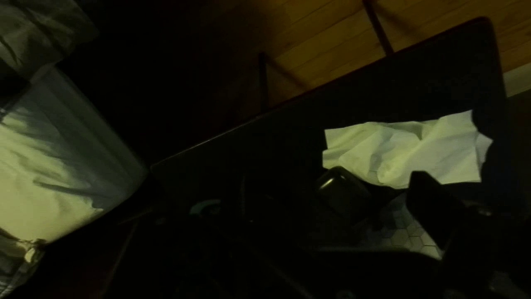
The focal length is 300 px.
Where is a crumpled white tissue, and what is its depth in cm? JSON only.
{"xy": [402, 153], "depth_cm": 39.1}
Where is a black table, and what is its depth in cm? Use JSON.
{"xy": [249, 149], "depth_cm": 43.3}
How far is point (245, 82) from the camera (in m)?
1.145
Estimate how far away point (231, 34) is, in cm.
104.9
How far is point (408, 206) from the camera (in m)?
0.163
